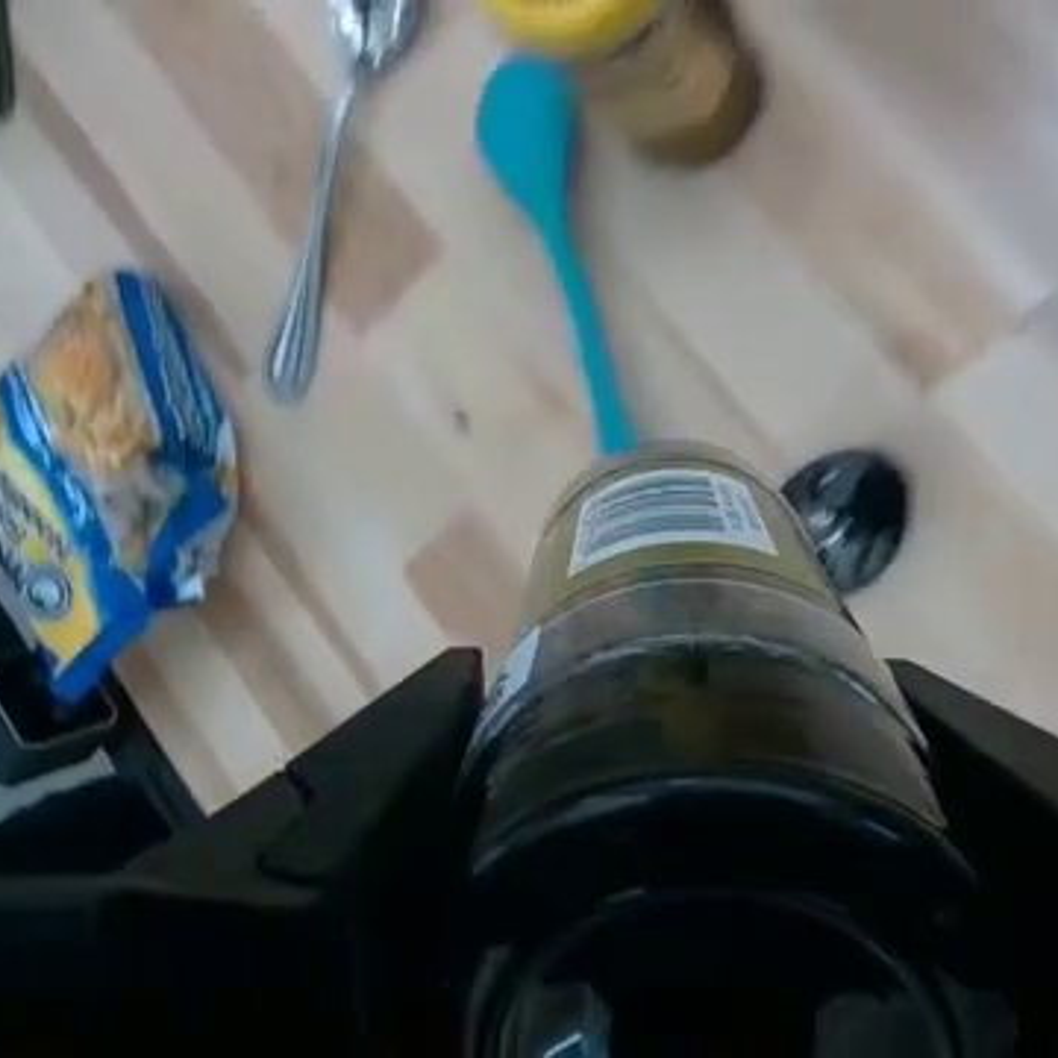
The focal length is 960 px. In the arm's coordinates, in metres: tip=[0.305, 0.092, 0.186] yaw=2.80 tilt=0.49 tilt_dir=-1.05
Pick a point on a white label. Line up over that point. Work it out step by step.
White label: at (668, 518)
Spot straight below the gripper: (684, 697)
Offset right in the picture ≈ -0.002 m
Offset up in the picture ≈ 0.021 m
Picture right, in the arm's axes = (cos(yaw), sin(yaw)) = (cos(2.80), sin(2.80)) = (-0.942, 0.335)
Picture up, in the arm's axes = (-sin(yaw), cos(yaw)) = (-0.335, -0.942)
Move = offset right * picture right + offset up * picture up = -0.002 * (-0.942, 0.335) + 0.021 * (-0.335, -0.942) = (-0.005, -0.020) m
Target = tip + move = (0.305, 0.092) + (-0.005, -0.020) = (0.300, 0.072) m
Distance to move = sqrt((-0.005)^2 + (-0.020)^2) = 0.021 m
Lined up to begin with (within 0.02 m)? 0.021 >= 0.02, so no
